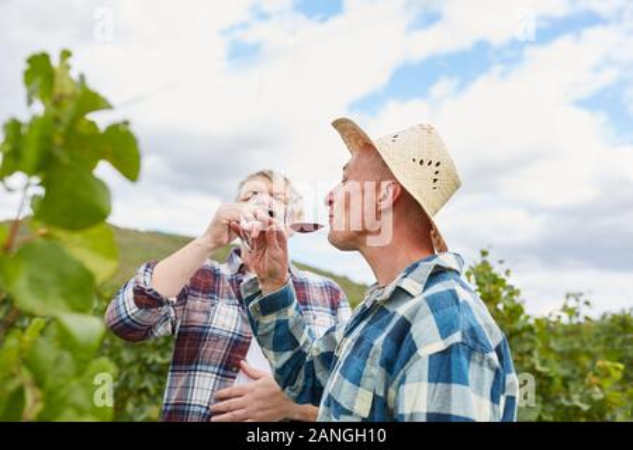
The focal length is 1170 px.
**Estimate the distance from the camera to the man in straw hat @ (x=398, y=312).**
218cm

**What's the range from the camera to the hat brim @ (x=363, y=139)?**
256cm

**Between the white-haired man @ (x=221, y=314) and the straw hat @ (x=412, y=165), what's closest to the camera?**
The straw hat

**how wide is the man in straw hat @ (x=398, y=312), more than 20cm?**
Yes

**how wide is the white-haired man @ (x=221, y=314), more than 70cm?**
No

**What would the hat brim @ (x=363, y=139) measure tip to tip?**
38cm

